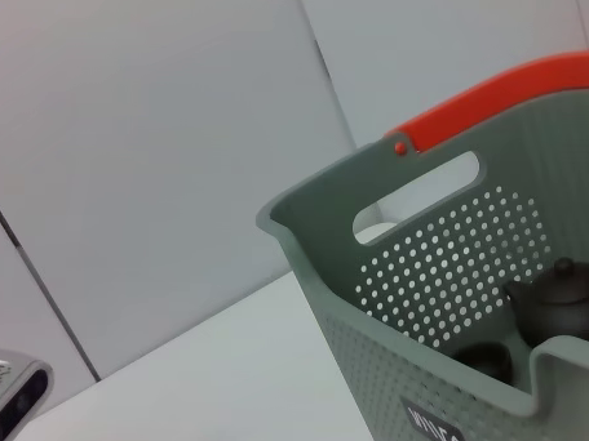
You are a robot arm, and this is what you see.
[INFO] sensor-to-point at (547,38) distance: 594 millimetres.
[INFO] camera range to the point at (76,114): 821 millimetres.
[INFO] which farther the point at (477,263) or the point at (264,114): The point at (264,114).
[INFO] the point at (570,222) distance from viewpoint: 591 millimetres.
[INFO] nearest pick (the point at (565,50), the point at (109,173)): The point at (565,50).
